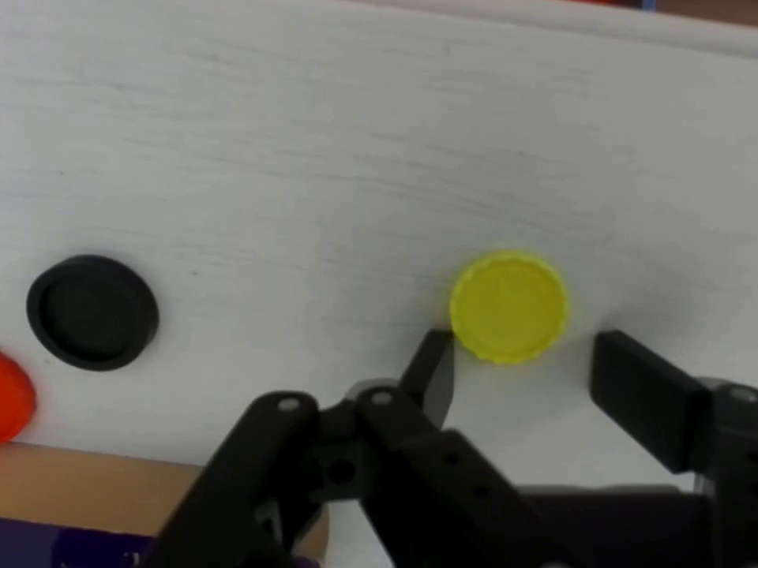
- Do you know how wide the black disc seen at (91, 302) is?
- 31 mm.
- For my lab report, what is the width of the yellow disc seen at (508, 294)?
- 31 mm.
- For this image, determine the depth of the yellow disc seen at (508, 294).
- 156 mm.
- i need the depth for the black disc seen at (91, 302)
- 155 mm.
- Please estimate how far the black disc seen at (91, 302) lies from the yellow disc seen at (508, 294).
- 112 mm.
